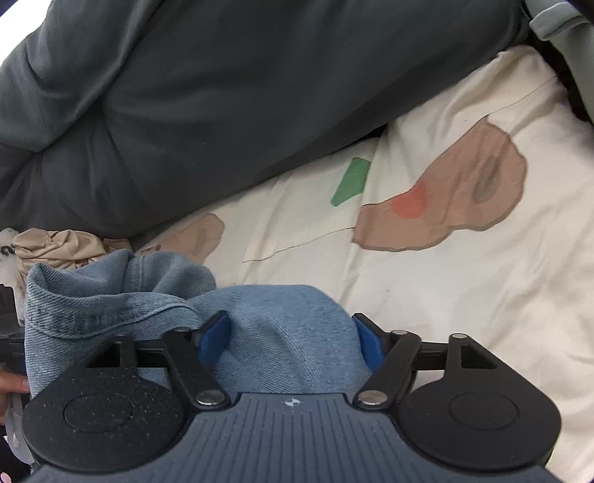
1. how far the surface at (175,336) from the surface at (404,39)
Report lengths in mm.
about 231mm
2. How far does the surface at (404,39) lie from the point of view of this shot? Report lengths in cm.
about 14.7cm
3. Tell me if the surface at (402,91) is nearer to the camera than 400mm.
yes
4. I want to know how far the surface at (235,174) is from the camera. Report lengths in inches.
about 10.5in
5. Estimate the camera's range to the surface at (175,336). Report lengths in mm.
about 86mm
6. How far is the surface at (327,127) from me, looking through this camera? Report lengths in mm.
about 223mm
